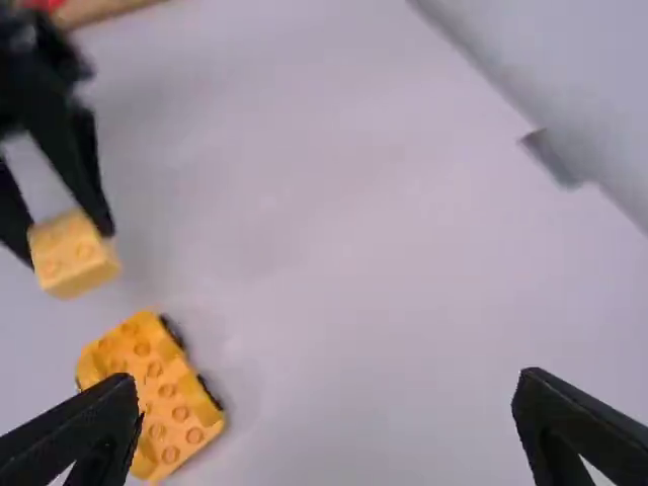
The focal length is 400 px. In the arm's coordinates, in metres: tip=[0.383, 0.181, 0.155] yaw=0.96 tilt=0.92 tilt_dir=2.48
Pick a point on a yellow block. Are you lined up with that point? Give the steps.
Yellow block: at (73, 260)
Going straight down, the gripper lands at: (310, 426)
Offset right in the image ~ -0.126 m
Offset up in the image ~ 0.075 m
Image right, in the arm's axes = (cos(yaw), sin(yaw)) = (cos(0.96), sin(0.96)) = (0.574, 0.819)
Image up, in the arm's axes = (-sin(yaw), cos(yaw)) = (-0.819, 0.574)
Move = offset right * image right + offset up * image up = -0.126 * (0.574, 0.819) + 0.075 * (-0.819, 0.574) = (-0.134, -0.060) m
Target = tip + move = (0.383, 0.181) + (-0.134, -0.060) = (0.249, 0.121) m
Distance to move = sqrt((-0.134)**2 + (-0.060)**2) = 0.147 m
Lined up (within 0.02 m)? 0.147 >= 0.02, so no
